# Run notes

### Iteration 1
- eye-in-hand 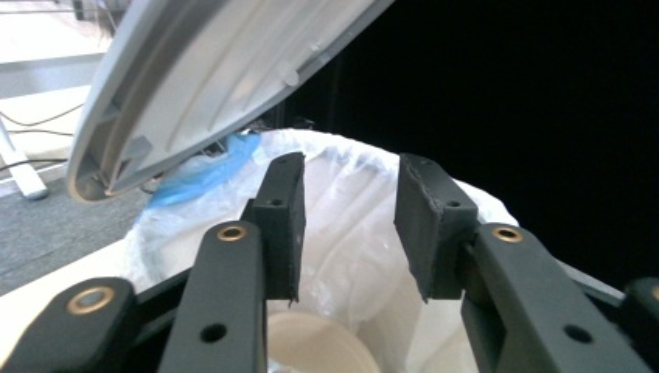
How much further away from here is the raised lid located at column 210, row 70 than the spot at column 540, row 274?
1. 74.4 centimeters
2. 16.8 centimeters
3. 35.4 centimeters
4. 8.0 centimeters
4.
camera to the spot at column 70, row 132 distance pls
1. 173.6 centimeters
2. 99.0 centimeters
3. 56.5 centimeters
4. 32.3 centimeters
1.

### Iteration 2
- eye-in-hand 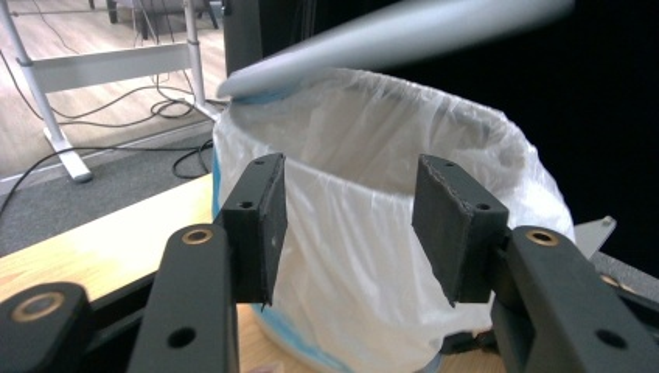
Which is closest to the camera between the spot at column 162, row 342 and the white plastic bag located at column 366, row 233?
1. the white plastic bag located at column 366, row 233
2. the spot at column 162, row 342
2.
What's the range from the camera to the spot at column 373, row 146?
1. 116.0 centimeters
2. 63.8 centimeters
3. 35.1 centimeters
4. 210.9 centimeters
3.
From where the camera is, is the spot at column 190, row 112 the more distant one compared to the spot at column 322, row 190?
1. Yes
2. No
1.
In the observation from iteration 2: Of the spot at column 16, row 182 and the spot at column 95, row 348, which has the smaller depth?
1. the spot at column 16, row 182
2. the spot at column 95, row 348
2.
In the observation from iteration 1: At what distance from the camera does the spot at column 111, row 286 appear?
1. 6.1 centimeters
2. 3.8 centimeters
1.
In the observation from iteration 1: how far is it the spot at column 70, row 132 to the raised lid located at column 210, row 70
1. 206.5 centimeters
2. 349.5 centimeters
1.
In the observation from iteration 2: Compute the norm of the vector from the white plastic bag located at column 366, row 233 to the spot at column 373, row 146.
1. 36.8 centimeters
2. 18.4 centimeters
2.
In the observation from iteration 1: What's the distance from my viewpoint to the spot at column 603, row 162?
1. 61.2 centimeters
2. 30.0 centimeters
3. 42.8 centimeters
1.
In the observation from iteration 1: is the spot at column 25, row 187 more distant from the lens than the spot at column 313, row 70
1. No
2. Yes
2.
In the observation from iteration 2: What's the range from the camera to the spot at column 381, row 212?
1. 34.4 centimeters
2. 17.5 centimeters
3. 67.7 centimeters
2.
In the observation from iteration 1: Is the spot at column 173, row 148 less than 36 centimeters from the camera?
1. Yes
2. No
1.
